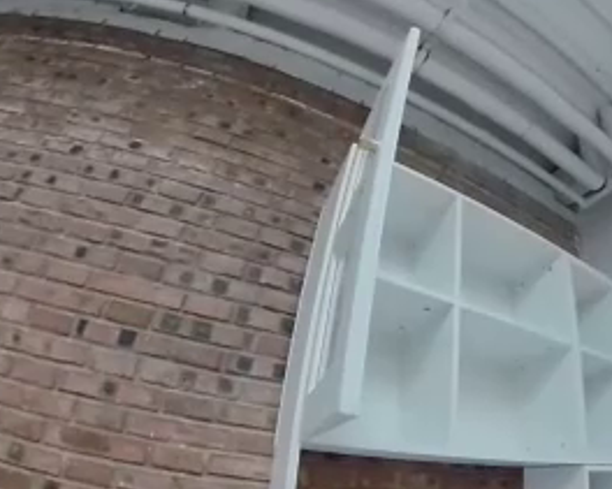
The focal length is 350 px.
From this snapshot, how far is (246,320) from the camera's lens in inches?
35.51

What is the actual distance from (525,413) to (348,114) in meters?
1.263

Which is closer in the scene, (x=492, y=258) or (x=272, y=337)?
(x=272, y=337)

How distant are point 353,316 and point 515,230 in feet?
2.701

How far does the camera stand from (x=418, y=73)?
1.261 meters

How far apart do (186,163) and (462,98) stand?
96.5 cm

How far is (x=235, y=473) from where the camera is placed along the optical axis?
69.8 centimetres

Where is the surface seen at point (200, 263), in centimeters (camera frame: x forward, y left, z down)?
(95.8, 26.8, 4.0)

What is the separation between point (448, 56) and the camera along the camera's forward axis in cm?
132.4

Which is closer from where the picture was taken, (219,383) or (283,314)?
(219,383)

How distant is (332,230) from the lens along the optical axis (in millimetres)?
698

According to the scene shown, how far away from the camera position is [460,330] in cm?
78.1

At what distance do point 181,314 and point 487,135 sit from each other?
4.302 feet

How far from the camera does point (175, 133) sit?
1.168m

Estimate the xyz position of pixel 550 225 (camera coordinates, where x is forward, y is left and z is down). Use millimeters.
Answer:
(1521, -1187, -170)

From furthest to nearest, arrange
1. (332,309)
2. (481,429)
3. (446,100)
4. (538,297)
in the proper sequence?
(446,100)
(538,297)
(481,429)
(332,309)

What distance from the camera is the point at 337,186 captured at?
2.794ft

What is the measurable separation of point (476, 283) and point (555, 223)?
35.85 inches

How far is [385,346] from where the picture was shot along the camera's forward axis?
0.857 meters

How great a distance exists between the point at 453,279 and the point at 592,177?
1177 millimetres

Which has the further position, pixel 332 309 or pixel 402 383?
pixel 402 383

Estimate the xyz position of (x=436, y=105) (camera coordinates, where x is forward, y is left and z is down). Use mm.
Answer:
(1370, -473, -575)

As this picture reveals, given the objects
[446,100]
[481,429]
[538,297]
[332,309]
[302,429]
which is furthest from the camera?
[446,100]
